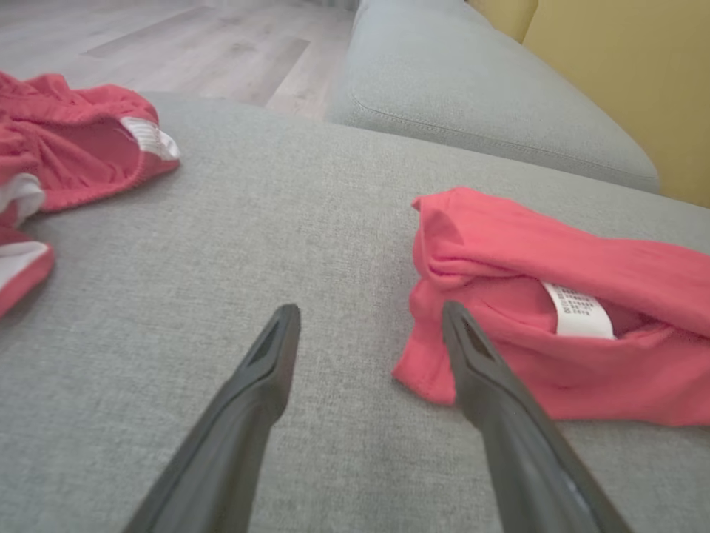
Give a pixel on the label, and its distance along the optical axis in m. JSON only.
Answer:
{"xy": [580, 311], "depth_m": 0.138}

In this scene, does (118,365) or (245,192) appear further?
(245,192)

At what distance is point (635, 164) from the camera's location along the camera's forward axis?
0.553 meters

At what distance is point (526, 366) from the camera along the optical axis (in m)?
0.143

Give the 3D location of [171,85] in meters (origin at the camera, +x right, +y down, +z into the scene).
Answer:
(-0.629, -0.621, 1.270)

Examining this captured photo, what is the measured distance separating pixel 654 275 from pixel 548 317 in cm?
7.1

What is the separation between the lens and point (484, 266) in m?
0.143

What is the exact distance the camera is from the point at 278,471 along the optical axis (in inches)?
4.81

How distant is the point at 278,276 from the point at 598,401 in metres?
0.155

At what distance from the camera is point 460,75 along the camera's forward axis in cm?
61.4

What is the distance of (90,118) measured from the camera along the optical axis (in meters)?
0.211

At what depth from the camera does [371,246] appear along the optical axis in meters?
0.209

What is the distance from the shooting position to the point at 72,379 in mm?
134

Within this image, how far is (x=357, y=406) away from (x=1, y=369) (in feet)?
0.444

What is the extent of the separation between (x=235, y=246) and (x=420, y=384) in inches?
4.65

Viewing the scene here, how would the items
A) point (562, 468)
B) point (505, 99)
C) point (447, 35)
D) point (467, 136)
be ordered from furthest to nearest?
point (447, 35), point (505, 99), point (467, 136), point (562, 468)

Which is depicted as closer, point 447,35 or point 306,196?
point 306,196

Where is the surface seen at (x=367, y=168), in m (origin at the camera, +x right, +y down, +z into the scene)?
(0.010, -0.076, 0.285)
